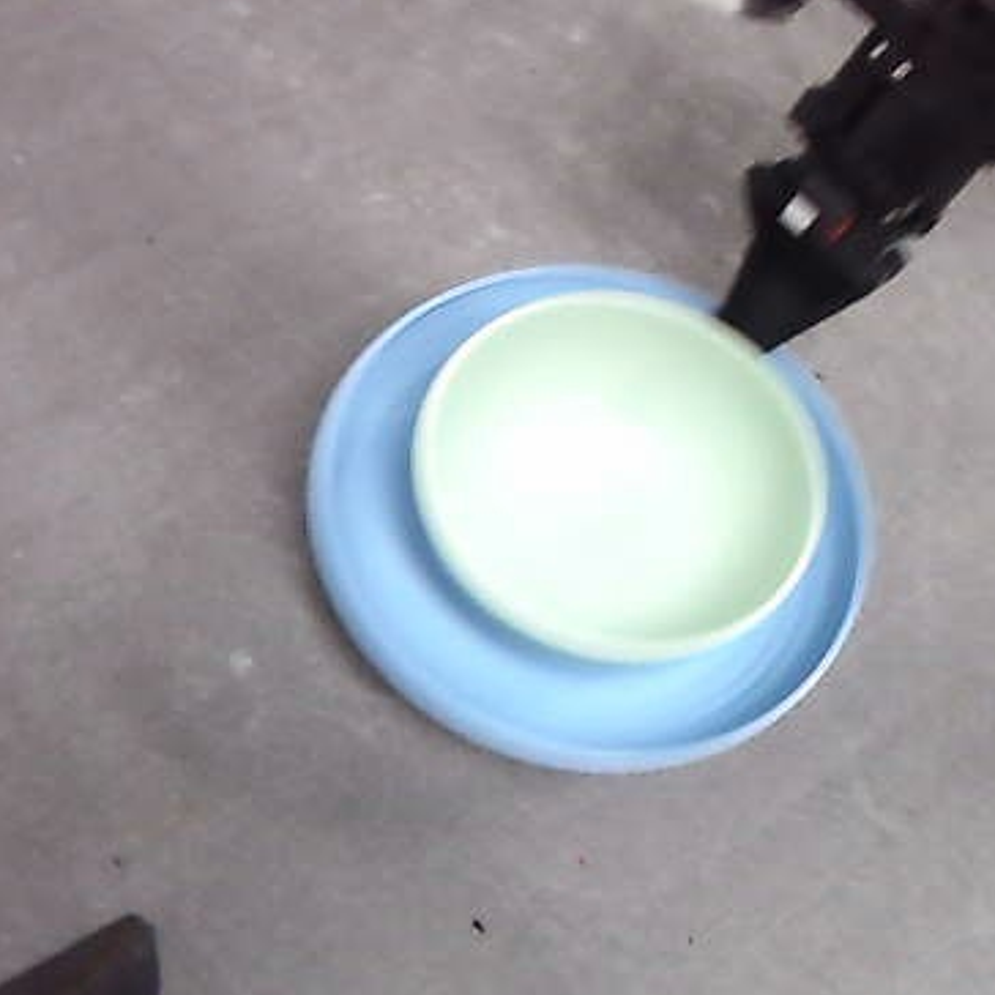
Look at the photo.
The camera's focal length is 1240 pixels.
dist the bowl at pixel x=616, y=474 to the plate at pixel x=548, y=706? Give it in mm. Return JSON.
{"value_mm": 105}
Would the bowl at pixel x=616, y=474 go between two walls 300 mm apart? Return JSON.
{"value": true}
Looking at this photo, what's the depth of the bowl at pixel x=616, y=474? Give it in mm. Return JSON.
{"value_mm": 488}
